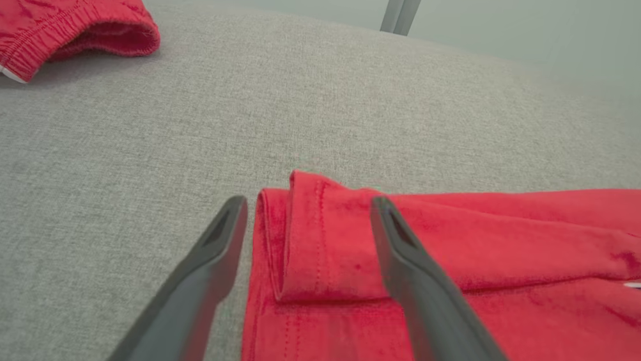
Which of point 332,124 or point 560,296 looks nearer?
point 560,296

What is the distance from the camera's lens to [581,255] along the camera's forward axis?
0.162 m

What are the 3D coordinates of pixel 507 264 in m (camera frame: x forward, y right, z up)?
(0.148, 0.086, -0.039)

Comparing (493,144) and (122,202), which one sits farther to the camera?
(493,144)

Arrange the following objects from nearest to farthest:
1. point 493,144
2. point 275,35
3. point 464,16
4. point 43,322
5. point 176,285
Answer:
point 176,285
point 43,322
point 493,144
point 275,35
point 464,16

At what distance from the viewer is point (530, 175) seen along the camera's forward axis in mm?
223

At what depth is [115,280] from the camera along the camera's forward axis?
12.5cm

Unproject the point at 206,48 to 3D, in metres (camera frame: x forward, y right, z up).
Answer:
(0.260, -0.097, 0.112)

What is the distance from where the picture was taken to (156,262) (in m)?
0.133

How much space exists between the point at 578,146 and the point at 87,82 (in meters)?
0.378

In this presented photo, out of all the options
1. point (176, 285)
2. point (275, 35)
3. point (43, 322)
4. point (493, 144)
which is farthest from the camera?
point (275, 35)

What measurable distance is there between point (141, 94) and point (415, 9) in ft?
2.196

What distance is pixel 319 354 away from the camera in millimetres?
120

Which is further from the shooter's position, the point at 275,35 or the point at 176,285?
the point at 275,35

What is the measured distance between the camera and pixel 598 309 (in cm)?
15.3

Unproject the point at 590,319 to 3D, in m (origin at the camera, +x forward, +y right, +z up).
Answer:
(0.152, 0.130, -0.067)

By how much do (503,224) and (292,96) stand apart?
15.8 cm

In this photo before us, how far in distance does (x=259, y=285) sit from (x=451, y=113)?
207mm

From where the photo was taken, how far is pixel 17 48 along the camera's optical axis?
172 millimetres

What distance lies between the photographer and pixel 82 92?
0.633 feet

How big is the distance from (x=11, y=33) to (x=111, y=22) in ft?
0.201

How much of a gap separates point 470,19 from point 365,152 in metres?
0.678

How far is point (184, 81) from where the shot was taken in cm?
22.1
